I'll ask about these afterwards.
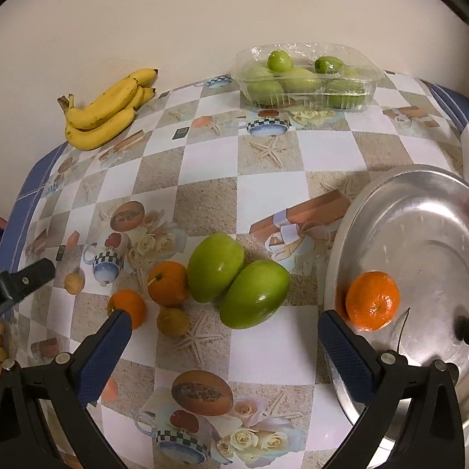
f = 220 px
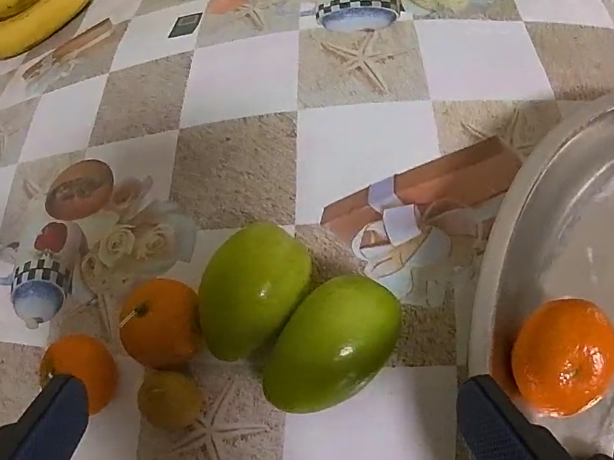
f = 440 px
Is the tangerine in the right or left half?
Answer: Right
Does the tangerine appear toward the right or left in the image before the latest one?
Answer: Right
